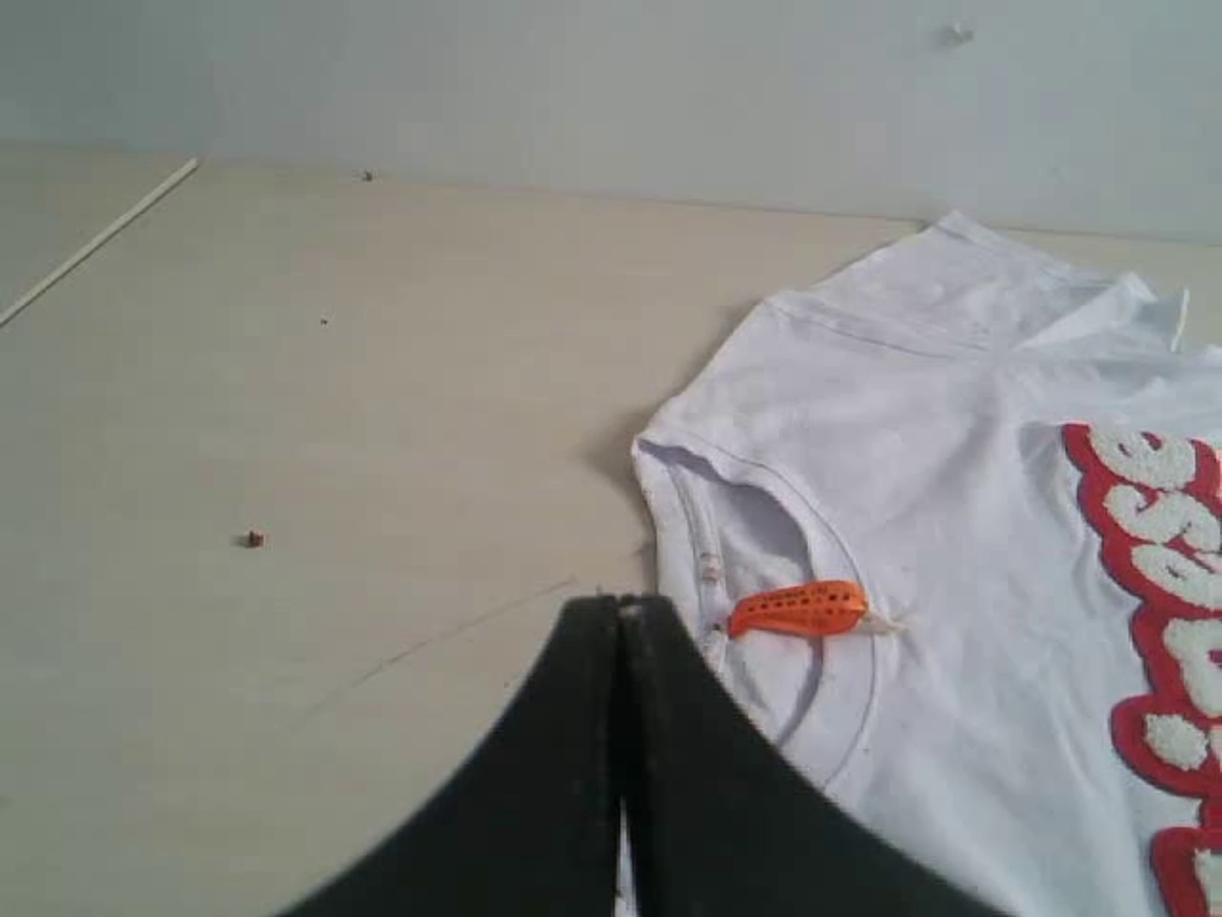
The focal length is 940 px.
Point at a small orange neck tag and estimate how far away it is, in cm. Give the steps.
Position in the image: (812, 610)
Endpoints: (736, 609), (867, 609)
Span in the image = 867 - 736 = 131 px
True span: about 4.6 cm
Depth = focal length * true span / span in the image = 940 * 4.6 / 131 = 33.0 cm
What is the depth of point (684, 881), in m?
0.06
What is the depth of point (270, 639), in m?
0.34
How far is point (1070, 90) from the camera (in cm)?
60.9
